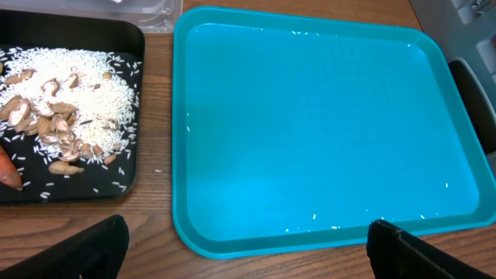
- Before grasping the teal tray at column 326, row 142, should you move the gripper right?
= yep
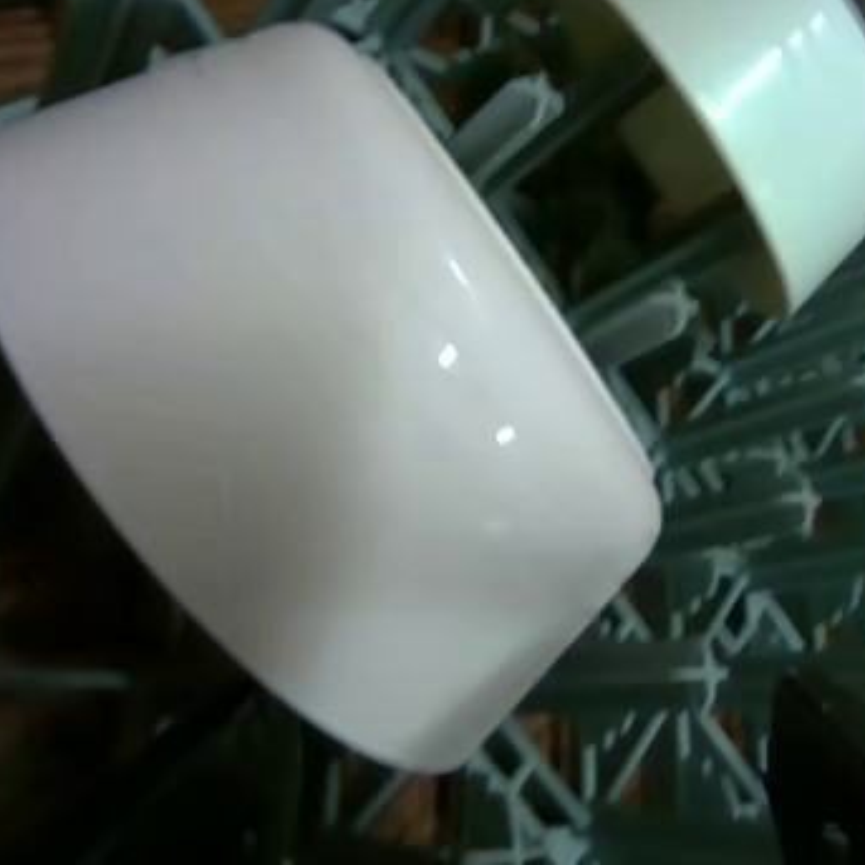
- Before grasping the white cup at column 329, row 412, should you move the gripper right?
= nope
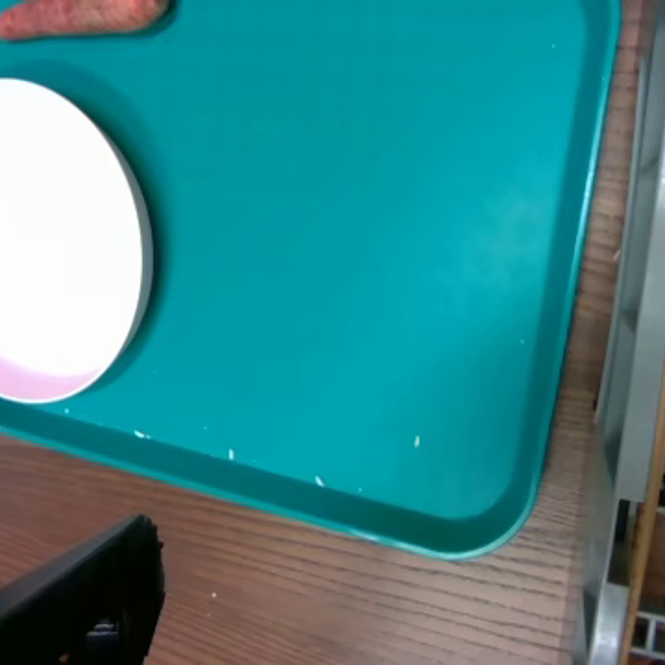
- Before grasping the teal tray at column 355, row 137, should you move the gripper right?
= nope
